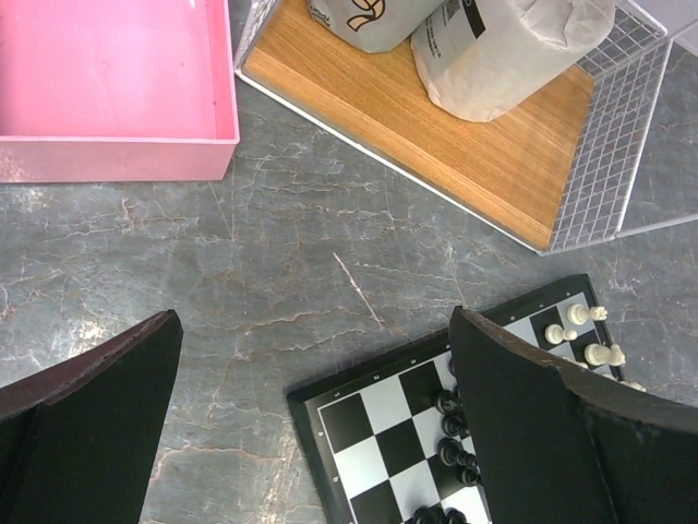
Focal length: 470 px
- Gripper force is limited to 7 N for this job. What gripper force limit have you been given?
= 7 N
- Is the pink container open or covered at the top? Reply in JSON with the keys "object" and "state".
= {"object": "pink container", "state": "open"}
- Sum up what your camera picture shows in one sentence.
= Dark gripper fingers reach over a grey marbled surface with a chessboard, a pink box and a wire rack with a wooden base holding wrapped packages.
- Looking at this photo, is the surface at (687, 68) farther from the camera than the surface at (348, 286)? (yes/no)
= yes
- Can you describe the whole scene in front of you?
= I'm looking down at a grey, marble-patterned surface with a chessboard holding black and cream pieces, partly hidden behind one of my gripper's dark fingers. A pink box sits at the upper left, and a white wire-mesh rack with a wooden base is at the upper right. Two pale wrapped packages rest on the wooden base.
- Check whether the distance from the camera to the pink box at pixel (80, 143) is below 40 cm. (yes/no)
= yes
